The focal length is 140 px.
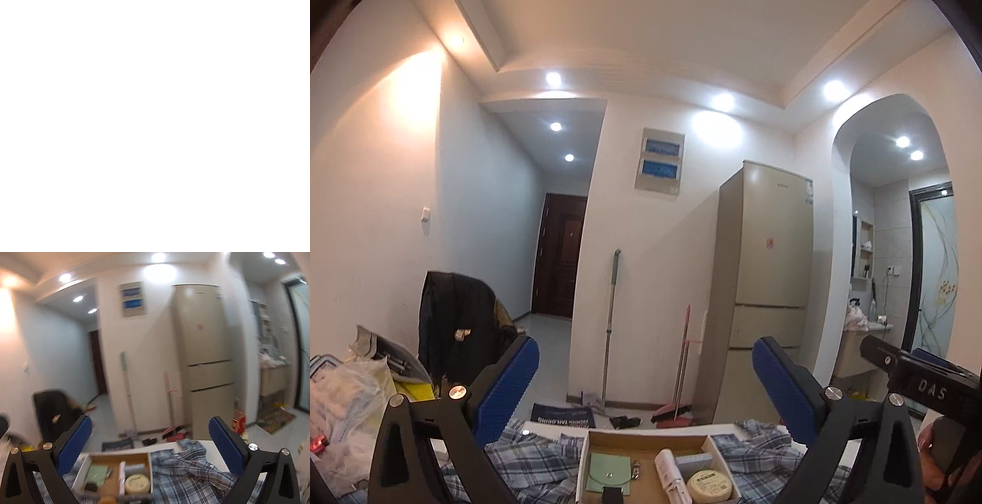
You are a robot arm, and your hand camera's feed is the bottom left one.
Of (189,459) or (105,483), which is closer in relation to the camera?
(105,483)

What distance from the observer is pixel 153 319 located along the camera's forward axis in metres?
1.67

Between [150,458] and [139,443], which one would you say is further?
[139,443]

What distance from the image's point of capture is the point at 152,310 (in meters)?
1.65

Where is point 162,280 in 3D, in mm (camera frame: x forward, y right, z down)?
(1587, 119, -1354)

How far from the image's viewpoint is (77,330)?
3.34 m

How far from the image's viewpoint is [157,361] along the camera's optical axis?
1748 millimetres

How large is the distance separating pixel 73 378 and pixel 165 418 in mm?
2427

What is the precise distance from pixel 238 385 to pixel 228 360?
533 millimetres

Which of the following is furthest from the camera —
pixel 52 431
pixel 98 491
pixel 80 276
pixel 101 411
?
pixel 101 411

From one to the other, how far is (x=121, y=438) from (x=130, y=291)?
2.06m

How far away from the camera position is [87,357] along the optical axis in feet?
12.97

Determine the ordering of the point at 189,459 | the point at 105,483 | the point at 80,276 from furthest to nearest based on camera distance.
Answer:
the point at 80,276 > the point at 189,459 > the point at 105,483

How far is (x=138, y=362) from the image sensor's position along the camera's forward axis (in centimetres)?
173.9

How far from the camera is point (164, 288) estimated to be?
1609mm

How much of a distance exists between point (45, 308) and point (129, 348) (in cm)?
207.0

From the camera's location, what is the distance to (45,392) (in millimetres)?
1220

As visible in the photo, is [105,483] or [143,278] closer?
[105,483]

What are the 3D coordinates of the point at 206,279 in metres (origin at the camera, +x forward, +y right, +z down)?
(1.615, 0.796, -1.474)

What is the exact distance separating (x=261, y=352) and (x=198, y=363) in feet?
3.75

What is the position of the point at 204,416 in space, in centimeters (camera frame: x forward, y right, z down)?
(137.8, 52.9, 40.2)

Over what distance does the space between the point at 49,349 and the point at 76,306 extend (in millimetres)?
1181

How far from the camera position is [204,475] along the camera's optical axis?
0.31 metres
